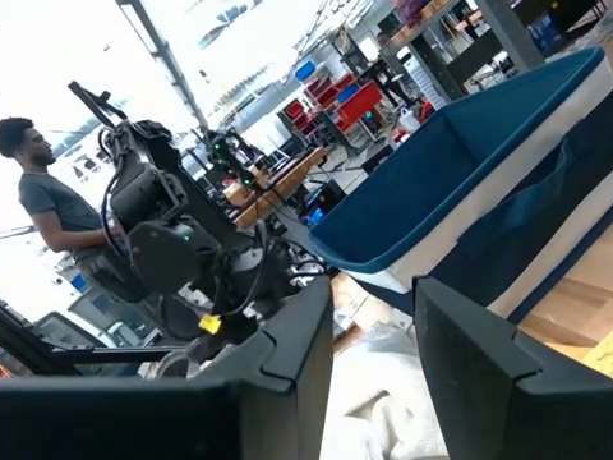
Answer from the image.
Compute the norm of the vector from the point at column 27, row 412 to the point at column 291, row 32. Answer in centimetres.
551.7
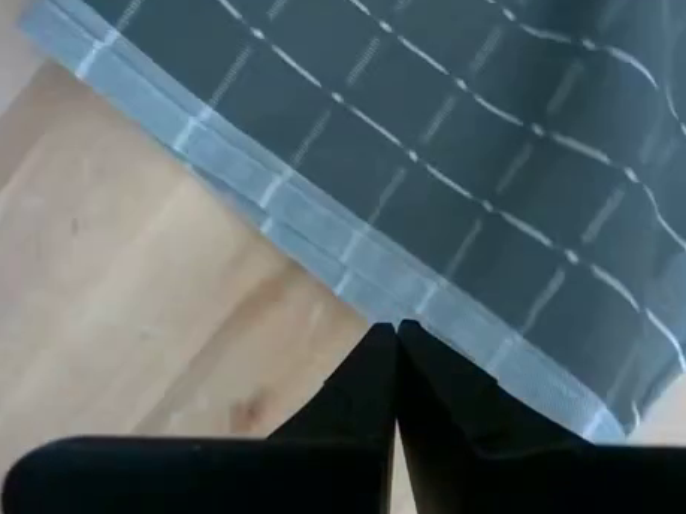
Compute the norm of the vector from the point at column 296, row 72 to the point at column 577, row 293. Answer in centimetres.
14.1
